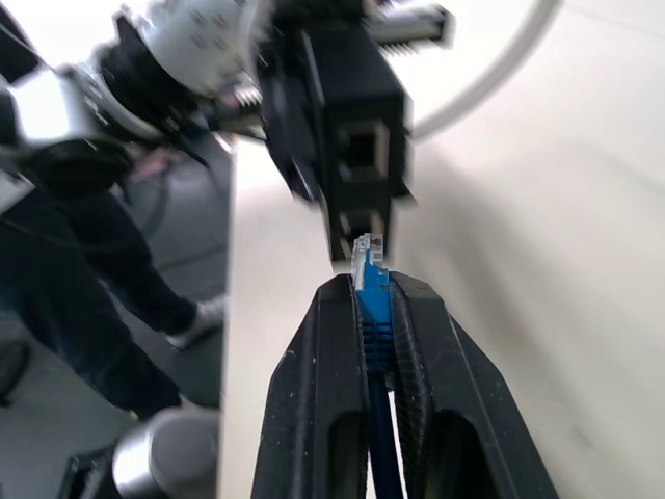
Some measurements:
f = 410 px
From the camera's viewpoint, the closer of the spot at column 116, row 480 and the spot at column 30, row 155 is the spot at column 30, row 155.
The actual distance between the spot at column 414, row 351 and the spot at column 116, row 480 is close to 0.404m.
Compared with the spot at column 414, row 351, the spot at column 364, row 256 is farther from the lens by 0.041m.
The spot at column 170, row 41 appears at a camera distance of 0.210m.
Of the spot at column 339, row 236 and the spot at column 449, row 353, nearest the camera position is the spot at column 449, row 353.
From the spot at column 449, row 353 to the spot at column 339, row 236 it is 0.064m.
